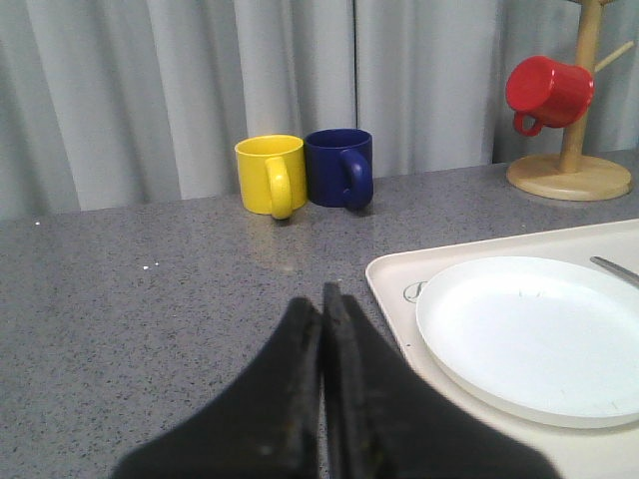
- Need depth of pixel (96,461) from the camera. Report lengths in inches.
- 12.1 inches.
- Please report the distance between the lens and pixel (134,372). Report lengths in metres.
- 0.377 metres.
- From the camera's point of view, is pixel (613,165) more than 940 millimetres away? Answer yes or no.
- No.
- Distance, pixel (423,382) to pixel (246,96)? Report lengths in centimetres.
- 61.3 centimetres.
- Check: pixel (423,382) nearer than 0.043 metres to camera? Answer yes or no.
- No.
